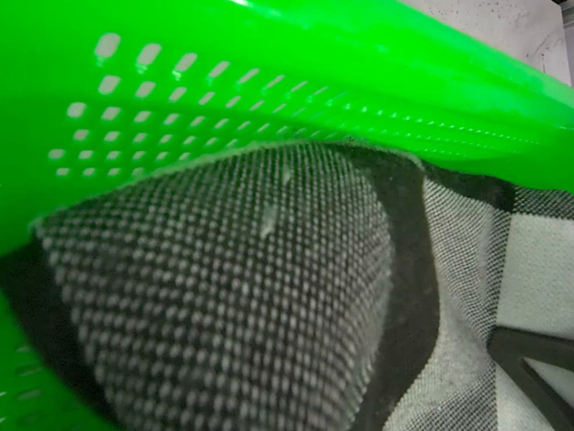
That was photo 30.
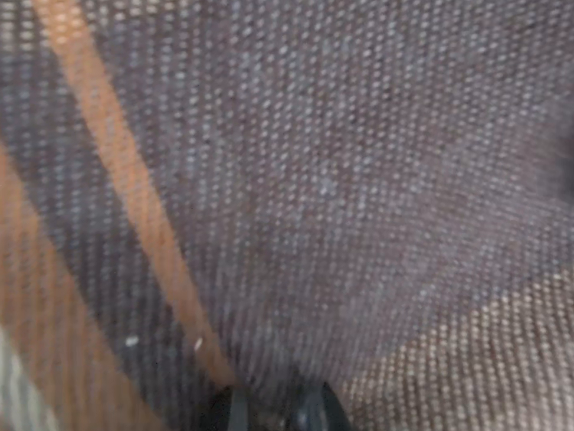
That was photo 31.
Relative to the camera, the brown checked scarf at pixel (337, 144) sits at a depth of 8.1 cm.
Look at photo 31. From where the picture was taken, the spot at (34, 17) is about 6.4 cm away.
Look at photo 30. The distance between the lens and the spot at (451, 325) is 17.3 cm.
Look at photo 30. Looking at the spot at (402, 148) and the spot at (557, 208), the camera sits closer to the spot at (402, 148).
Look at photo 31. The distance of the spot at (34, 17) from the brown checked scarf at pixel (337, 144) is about 5.8 cm.
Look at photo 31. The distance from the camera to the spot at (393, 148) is 8.3 cm.
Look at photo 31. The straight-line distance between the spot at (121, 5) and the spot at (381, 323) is 8.1 cm.
